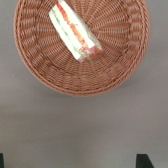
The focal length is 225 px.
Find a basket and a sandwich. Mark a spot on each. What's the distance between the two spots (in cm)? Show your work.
Basket: at (35, 59), depth ≈ 52.6 cm
Sandwich: at (75, 31), depth ≈ 44.3 cm
Gap in the image plane ≈ 10.8 cm
Depth gap = 52.6 − 44.3 = 8.3 cm
Distance = √(gap in the image plane² + depth gap²) = √(10.8² + 8.3²) = 13.6 cm
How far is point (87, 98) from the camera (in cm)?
59.6
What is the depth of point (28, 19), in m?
0.499
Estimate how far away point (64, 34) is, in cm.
45.5
